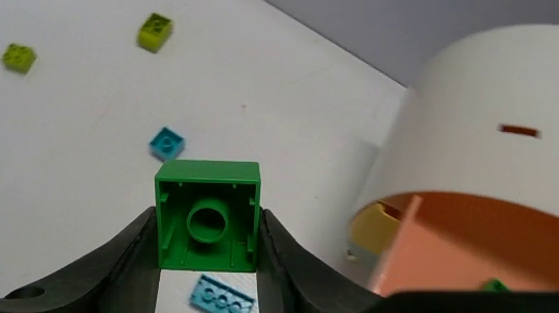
Would you mind estimating how wide the small lime brick located at <155, 32> is? Roughly is fine.
about 36 millimetres
Give the depth of the small lime brick located at <155, 32> relative to the camera. Roughly is fine.
about 573 millimetres
Whats the length of the small lime brick located at <155, 32>
Roughly is fine.
about 51 millimetres
